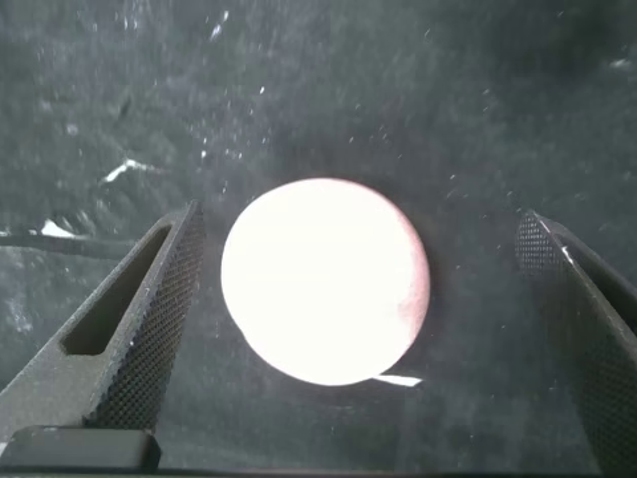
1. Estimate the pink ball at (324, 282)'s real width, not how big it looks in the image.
0.063 m
